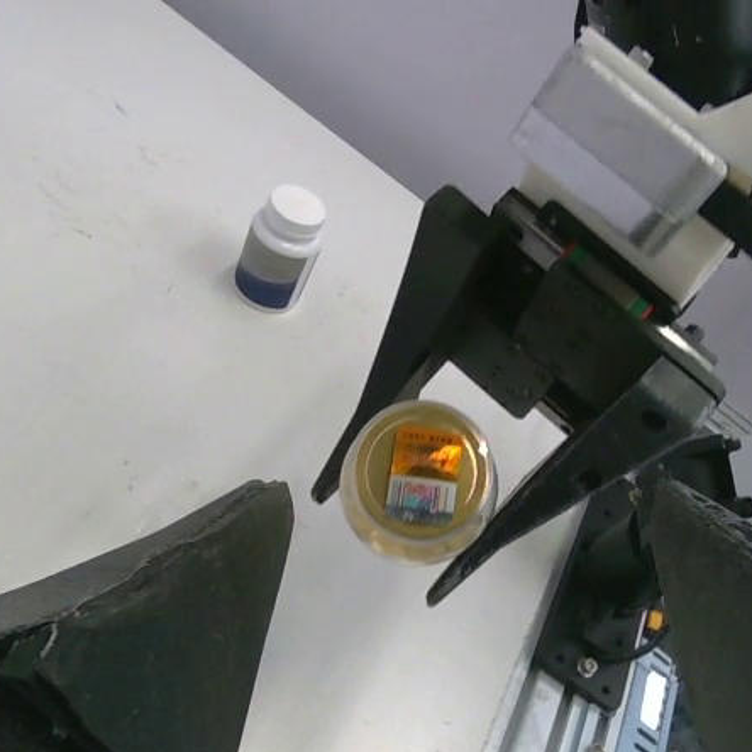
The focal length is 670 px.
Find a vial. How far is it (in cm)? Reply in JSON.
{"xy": [283, 244], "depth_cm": 45.1}
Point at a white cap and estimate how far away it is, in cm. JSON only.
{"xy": [293, 212], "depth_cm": 44.4}
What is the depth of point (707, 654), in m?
0.111
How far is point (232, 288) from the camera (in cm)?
49.4
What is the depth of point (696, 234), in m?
0.172
